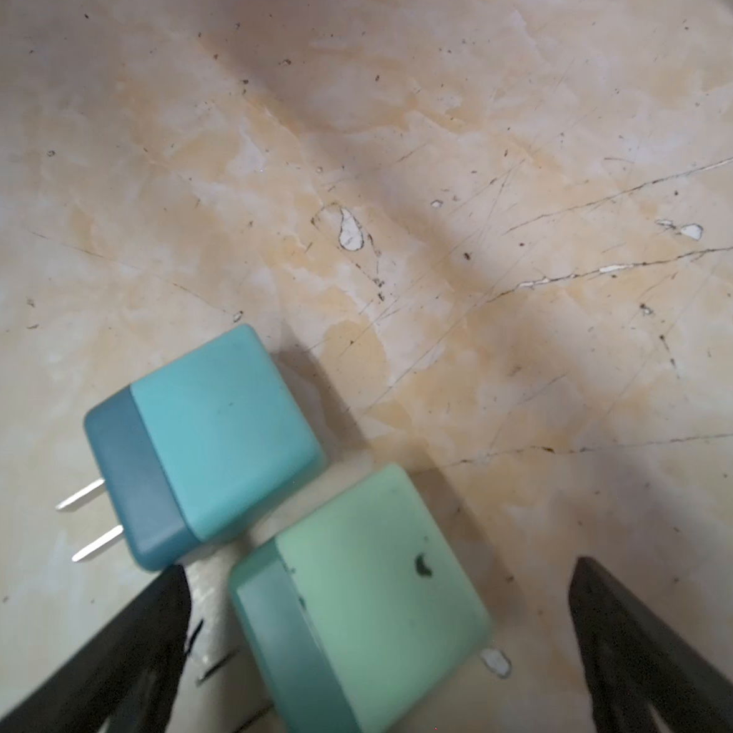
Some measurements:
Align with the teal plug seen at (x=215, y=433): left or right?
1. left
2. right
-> 1
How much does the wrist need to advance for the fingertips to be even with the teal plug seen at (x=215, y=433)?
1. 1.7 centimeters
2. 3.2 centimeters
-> 1
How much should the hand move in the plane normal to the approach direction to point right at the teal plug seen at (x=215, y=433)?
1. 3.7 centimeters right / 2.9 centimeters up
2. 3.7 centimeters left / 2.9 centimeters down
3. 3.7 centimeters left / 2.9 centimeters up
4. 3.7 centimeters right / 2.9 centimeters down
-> 3
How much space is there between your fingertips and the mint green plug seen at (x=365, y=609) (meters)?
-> 0.009 meters
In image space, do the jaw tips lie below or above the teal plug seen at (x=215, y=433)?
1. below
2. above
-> 1
